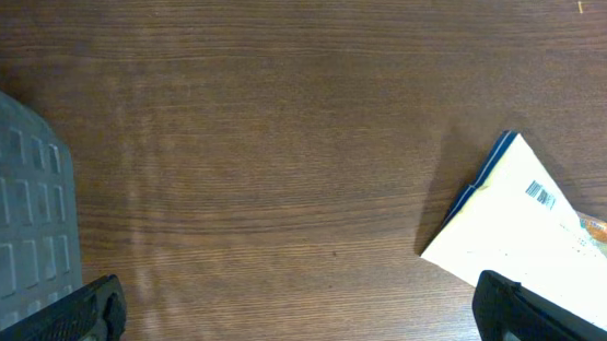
Q: Depth to the surface at (x=68, y=167), please. Give it in mm. Reply in plain English.
A: Approximately 303 mm.
Q: Is the surface at (x=400, y=315) more than 200 mm from where the picture was taken?
A: yes
Q: does the camera sit more than 500 mm from the surface at (x=149, y=305)
A: no
Q: Depth of the surface at (x=67, y=214) from the viewer, in mm? Reply in plain English.
A: Estimated at 288 mm.
